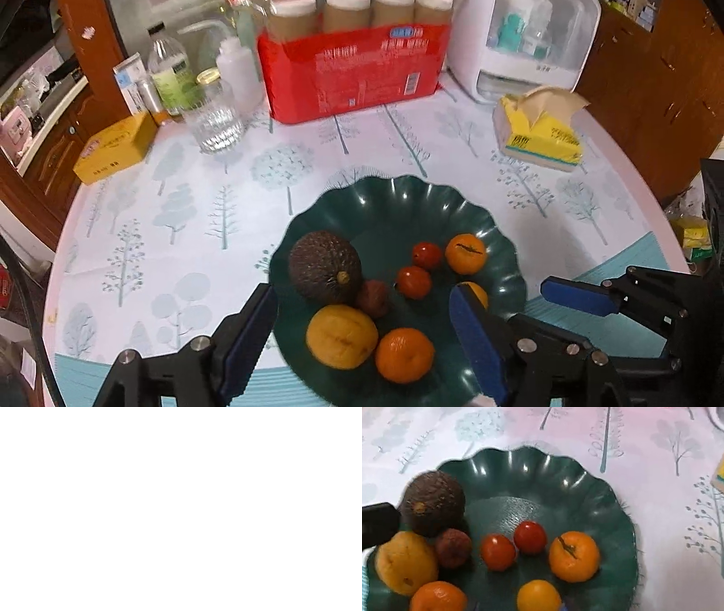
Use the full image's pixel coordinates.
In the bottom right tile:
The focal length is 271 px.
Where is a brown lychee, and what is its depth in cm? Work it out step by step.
Pixel: (453, 547)
Endpoints: (447, 529), (459, 567)
Apparent size = √((459 − 447)² + (567 − 529)²) = 40 px
True size ≈ 3.3 cm
Depth = focal length × true size / apparent size = 271 × 3.3 / 40 = 22.4 cm
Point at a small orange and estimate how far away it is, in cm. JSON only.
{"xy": [539, 604], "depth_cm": 18.4}
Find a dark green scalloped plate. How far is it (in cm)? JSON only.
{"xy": [541, 472], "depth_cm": 26.7}
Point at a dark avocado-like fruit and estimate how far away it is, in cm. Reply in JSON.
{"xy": [432, 503], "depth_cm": 20.8}
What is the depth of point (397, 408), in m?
0.440
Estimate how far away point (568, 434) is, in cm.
32.3
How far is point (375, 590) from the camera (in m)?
0.217
